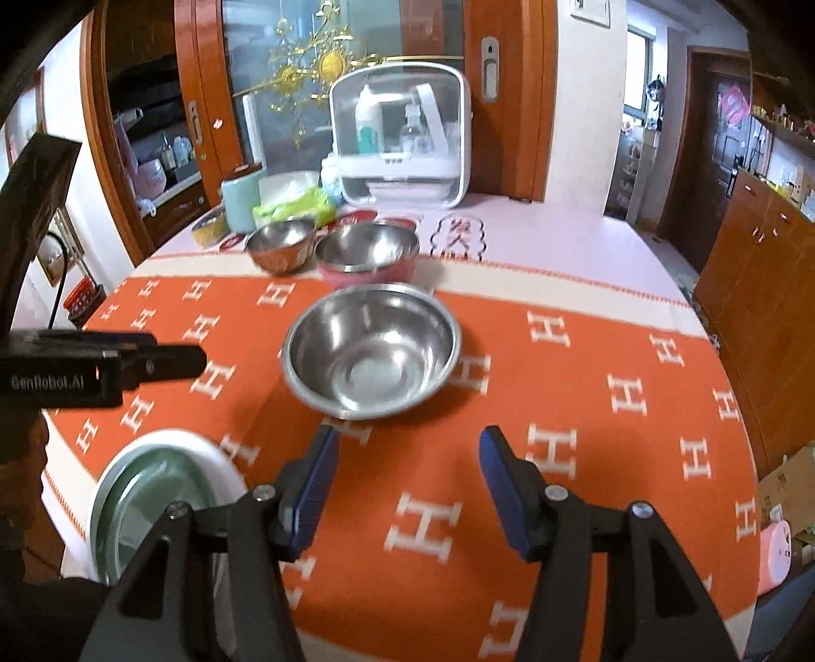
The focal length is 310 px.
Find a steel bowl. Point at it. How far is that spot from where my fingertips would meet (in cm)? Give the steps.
Where the fingertips would meet: at (411, 436), depth ≈ 12.9 cm
Steel bowl: at (372, 350), depth ≈ 30.8 cm
Forward = object depth - fingertip depth = 30.8 - 12.9 = 17.9 cm
Right of the fingertips ≈ -3.8 cm
Down from the fingertips ≈ -3.7 cm
Total distance = sqrt(forward^2 + right^2 + down^2) = sqrt(17.9^2 + (-3.8)^2 + (-3.7)^2) = 18.7 cm
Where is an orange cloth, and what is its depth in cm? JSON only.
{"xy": [397, 603], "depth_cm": 15.8}
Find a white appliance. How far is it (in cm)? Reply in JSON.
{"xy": [431, 175], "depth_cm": 49.5}
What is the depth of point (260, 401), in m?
0.28
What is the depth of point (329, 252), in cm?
35.5
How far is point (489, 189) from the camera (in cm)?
63.0
